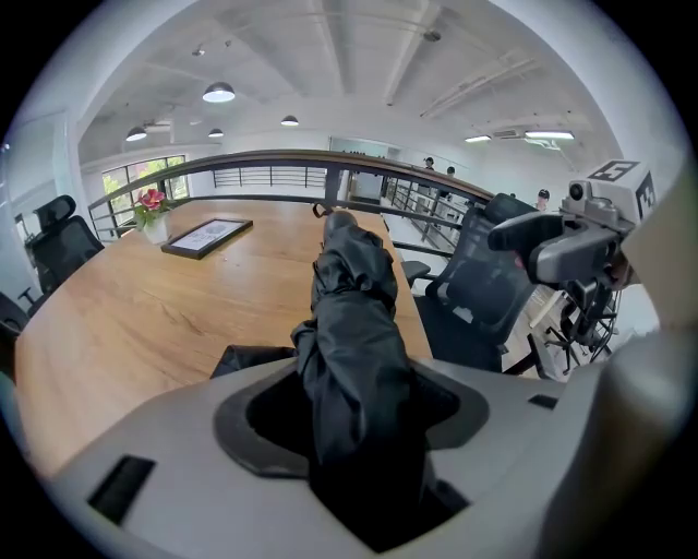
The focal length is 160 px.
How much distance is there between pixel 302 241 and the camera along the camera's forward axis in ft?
1.23

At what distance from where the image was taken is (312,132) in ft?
13.25

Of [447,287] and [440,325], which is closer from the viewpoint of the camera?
[440,325]

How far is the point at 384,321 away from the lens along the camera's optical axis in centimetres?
10.1

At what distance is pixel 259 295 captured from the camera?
222 millimetres

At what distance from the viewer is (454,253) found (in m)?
0.76

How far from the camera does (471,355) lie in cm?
53.3

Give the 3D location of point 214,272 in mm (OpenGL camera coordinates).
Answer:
(-238, 10, -244)

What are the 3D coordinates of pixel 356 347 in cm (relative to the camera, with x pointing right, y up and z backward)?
(0.4, -3.9, -8.7)

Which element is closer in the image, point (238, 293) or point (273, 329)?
point (273, 329)

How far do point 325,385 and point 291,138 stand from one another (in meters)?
6.30

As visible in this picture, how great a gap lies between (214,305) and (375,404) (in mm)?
237

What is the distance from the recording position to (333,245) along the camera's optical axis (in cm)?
12.7

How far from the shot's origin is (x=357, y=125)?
3.78 m

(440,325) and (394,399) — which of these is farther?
(440,325)

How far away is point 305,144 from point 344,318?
6.15 metres

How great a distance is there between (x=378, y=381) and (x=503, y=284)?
35.87 inches
